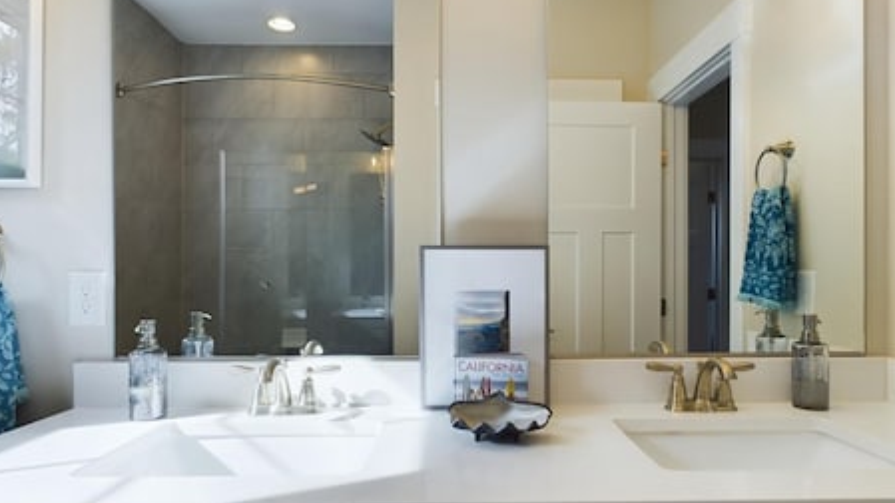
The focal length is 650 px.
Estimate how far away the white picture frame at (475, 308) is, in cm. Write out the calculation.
Edges: (443, 246), (443, 408)
True size ≈ 36.3 cm
Size in pixels = 408 - 246 = 162 px
Depth = focal length × true size / size in pixels = 650 × 36.3 / 162 = 145.6 cm
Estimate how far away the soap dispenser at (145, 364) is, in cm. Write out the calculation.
Edges: (147, 319), (147, 420)
True size ≈ 21.5 cm
Size in pixels = 420 - 319 = 101 px
Depth = focal length × true size / size in pixels = 650 × 21.5 / 101 = 138.4 cm
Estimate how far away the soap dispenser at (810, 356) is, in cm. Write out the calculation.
Edges: (810, 313), (810, 410)
True size ≈ 21.9 cm
Size in pixels = 410 - 313 = 97 px
Depth = focal length × true size / size in pixels = 650 × 21.9 / 97 = 146.8 cm
